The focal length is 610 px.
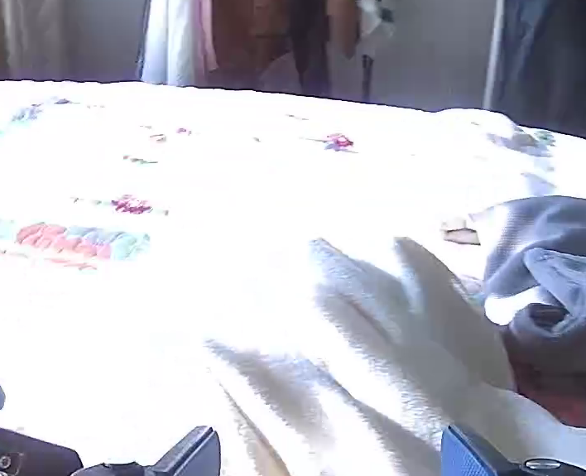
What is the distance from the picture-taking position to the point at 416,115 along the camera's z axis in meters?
0.98

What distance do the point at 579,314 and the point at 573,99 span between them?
928 mm

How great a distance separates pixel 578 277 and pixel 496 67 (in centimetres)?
97.4

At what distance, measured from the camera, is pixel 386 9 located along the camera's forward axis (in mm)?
1245

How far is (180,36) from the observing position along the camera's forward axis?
4.204 feet

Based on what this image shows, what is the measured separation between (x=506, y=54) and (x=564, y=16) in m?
0.15

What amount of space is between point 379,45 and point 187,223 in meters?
0.89

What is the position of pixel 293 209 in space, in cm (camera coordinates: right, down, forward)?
(0.0, -2.9, 63.4)

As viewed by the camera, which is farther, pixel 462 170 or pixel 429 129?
pixel 429 129

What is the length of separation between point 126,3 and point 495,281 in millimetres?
1418

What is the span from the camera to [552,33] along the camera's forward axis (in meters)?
1.12

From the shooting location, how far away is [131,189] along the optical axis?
2.199 ft

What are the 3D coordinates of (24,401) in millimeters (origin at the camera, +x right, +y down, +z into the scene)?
(-171, 100, 354)

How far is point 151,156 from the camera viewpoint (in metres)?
0.77

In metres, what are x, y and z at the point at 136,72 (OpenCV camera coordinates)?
(-0.430, -0.457, 1.613)

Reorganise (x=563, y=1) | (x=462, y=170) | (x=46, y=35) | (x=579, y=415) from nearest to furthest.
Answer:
(x=579, y=415) → (x=462, y=170) → (x=563, y=1) → (x=46, y=35)

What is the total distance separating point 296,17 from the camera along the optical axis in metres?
1.27

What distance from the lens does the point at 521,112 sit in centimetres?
120.7

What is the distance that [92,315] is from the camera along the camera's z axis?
0.45 meters

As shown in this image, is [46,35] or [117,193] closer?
[117,193]

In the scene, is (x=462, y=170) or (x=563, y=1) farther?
(x=563, y=1)

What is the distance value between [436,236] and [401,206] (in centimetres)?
7.3

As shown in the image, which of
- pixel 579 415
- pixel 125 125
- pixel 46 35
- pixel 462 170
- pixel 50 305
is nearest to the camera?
pixel 579 415
